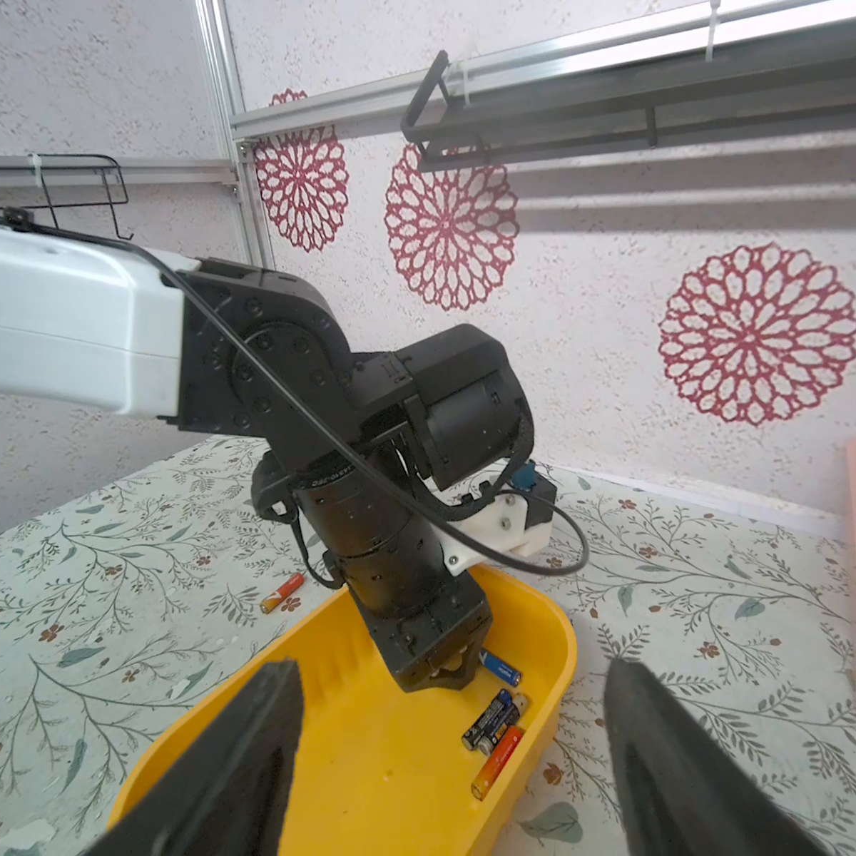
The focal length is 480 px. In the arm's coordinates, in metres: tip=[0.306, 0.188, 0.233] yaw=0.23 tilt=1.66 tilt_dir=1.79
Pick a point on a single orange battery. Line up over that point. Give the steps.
Single orange battery: pixel (283, 593)
Where the gripper would land: below the picture
Gap right in the picture: about -0.177 m
Gap up in the picture: about 0.285 m
Picture right, in the arm's axes = (cos(yaw), sin(yaw)) = (cos(0.23), sin(0.23)) = (0.974, 0.228)
Picture up, in the arm's axes = (-sin(yaw), cos(yaw)) = (-0.228, 0.974)
Move = gap right * picture right + gap up * picture up = -0.177 * (0.974, 0.228) + 0.285 * (-0.228, 0.974) = (-0.237, 0.237) m
Goal = tip + move = (0.306, 0.188) + (-0.237, 0.237) = (0.069, 0.425) m
Length of the move = sqrt((-0.237)^2 + 0.237^2) = 0.335 m
Lined up before the move (within 0.02 m)? 0.335 >= 0.02, so no
